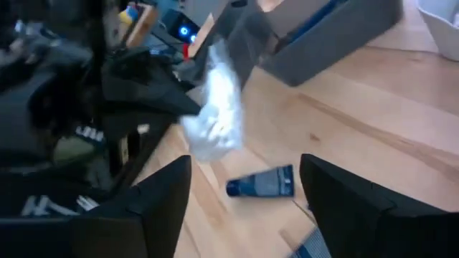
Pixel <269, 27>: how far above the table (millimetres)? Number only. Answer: 35
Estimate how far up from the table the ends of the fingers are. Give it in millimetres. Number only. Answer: 201
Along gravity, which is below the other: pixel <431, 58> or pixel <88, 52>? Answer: pixel <431, 58>
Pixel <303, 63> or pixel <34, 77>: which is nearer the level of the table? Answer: pixel <303, 63>
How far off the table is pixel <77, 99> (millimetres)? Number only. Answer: 259
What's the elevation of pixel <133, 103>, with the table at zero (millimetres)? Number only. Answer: 225
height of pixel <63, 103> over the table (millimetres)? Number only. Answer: 266
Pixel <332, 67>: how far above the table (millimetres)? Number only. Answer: 0
